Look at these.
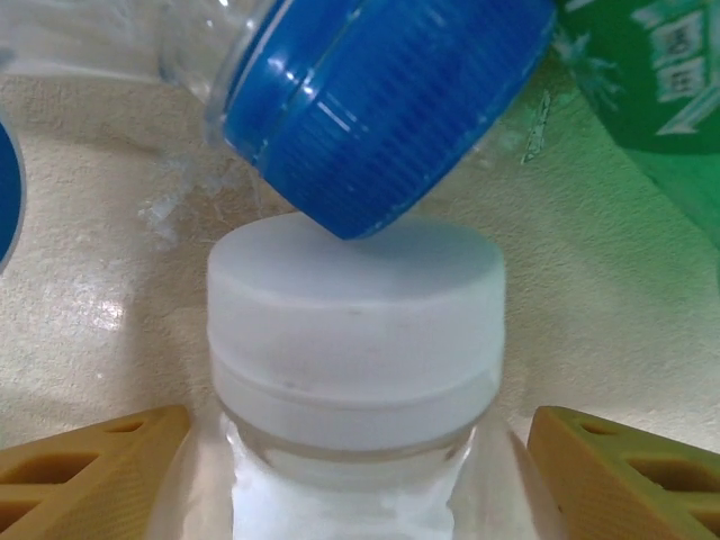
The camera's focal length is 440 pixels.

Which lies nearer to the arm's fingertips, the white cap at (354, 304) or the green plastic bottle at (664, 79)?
The white cap.

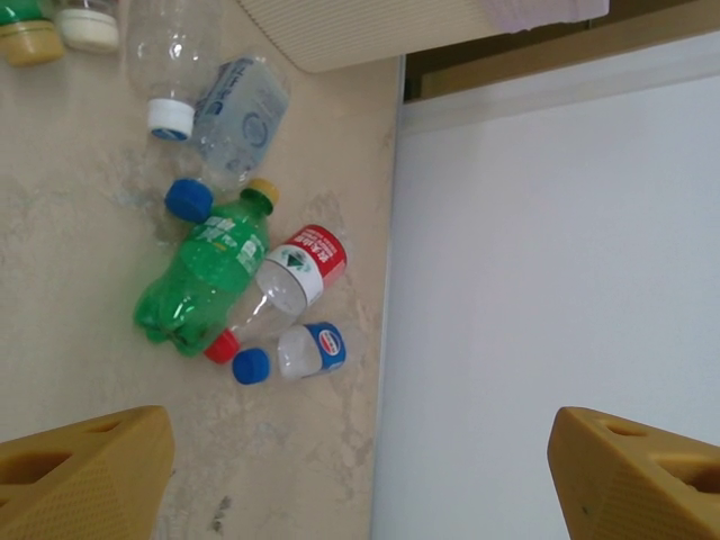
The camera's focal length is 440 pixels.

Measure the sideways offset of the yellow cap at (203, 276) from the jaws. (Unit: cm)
11.4 centimetres to the left.

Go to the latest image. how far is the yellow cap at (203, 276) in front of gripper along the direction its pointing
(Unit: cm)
~21.2 centimetres.

